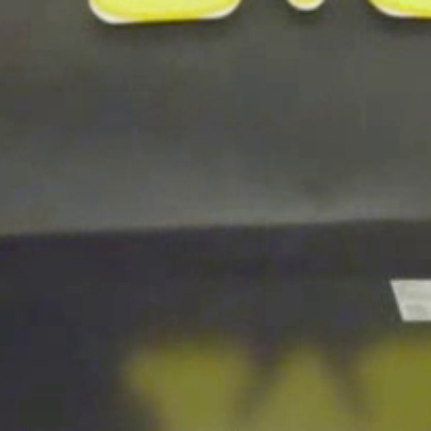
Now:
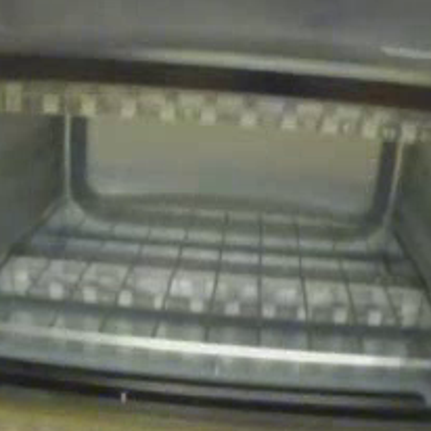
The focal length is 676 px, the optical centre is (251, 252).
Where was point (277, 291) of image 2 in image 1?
out of view
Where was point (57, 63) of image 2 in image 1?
out of view
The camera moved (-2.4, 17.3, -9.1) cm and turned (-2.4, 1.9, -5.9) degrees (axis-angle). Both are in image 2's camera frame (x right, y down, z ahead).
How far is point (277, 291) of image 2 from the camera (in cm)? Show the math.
In image 1: out of view, so can't triangulate
Depth: about 42.0 cm
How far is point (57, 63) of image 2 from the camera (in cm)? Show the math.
In image 1: out of view, so can't triangulate
Depth: about 25.1 cm
